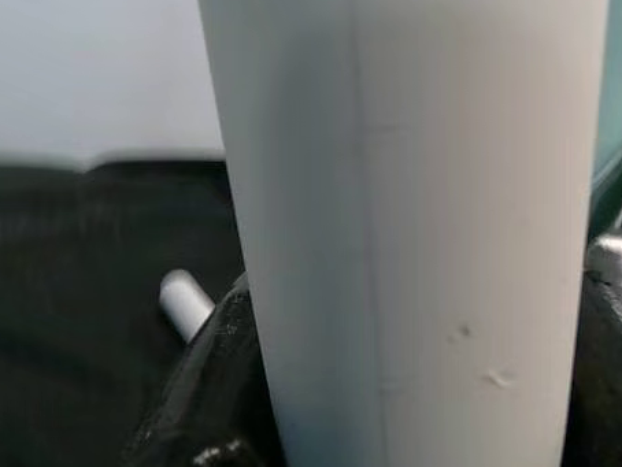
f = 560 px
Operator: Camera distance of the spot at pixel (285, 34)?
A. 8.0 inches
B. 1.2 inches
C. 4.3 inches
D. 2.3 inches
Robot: D. 2.3 inches
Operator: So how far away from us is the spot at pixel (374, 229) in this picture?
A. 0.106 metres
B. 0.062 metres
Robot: B. 0.062 metres
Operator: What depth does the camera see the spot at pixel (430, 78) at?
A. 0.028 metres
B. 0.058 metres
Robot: B. 0.058 metres
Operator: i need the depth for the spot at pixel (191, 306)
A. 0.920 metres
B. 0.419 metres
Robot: B. 0.419 metres
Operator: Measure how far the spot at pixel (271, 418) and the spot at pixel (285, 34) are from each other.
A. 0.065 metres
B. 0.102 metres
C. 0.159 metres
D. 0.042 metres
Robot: D. 0.042 metres
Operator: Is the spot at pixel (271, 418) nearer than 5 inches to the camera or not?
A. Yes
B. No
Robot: A. Yes
